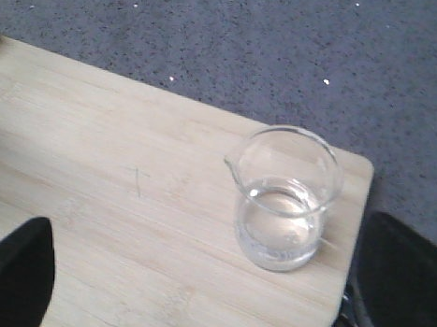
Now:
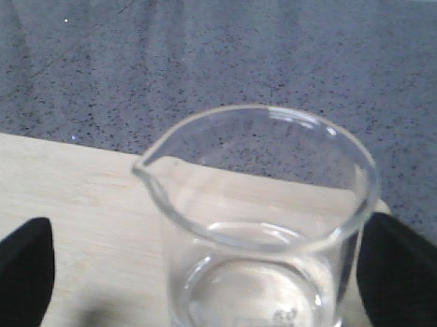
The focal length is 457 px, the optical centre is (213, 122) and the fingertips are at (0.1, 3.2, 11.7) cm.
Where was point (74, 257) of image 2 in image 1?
[181, 176]
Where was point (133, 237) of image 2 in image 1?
[214, 168]
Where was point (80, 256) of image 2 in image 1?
[184, 176]
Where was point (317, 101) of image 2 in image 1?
[353, 63]
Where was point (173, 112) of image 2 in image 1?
[241, 63]
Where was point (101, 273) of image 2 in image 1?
[197, 188]
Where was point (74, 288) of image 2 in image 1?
[182, 194]
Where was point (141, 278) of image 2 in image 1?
[219, 194]
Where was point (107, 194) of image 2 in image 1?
[198, 136]
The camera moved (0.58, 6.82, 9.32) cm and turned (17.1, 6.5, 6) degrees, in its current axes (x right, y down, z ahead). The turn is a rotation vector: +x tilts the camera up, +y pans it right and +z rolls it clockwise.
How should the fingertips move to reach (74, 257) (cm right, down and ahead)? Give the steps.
Match in image 1: (181, 176)
Lens distortion: small
Without the rotation = (181, 176) rotated by (-17.1, -6.5, -6) degrees = (137, 332)
Parallax in y = 332 − 257 = 75 px
Pixels from centre = 332 − 122 = 210 px
Depth = (focal length × move down − pixels from centre × move ahead) / parallax = (457 × 6.82 − 210 × 9.32) / 75 = (3116.74 − 1957.2) / 75 = 1159.54 / 75 = 15.5 cm
Right of the camera = (x − centre x) × depth / focal length = (74 − 213) × 15.5 / 457 = -4.7 cm
Down from the camera = (y − centre y) × depth / focal length = (257 − 122) × 15.5 / 457 = 4.6 cm
From the fingertips = (right, down, depth) − fingertips = (-4.7, 4.6, 15.5) − (0.1, 3.2, 11.7) = (-4.8, 1.4, 3.8) cm
Between the fingers? no
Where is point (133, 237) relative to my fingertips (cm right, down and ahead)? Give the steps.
Match in image 1: (214, 168)
Lens distortion: small
Without the rotation = (214, 168) rotated by (-17.1, -6.5, -6) degrees = (172, 318)
Parallax in y = 318 − 237 = 81 px
Pixels from centre = 318 − 122 = 196 px
Depth = (focal length × move down − pixels from centre × move ahead) / parallax = (457 × 6.82 − 196 × 9.32) / 81 = (3116.74 − 1826.72) / 81 = 1290.02 / 81 = 15.9 cm
Right of the camera = (x − centre x) × depth / focal length = (133 − 213) × 15.9 / 457 = -2.8 cm
Down from the camera = (y − centre y) × depth / focal length = (237 − 122) × 15.9 / 457 = 4.0 cm
From the fingertips = (right, down, depth) − fingertips = (-2.8, 4.0, 15.9) − (0.1, 3.2, 11.7) = (-2.9, 0.8, 4.2) cm
Between the fingers? no
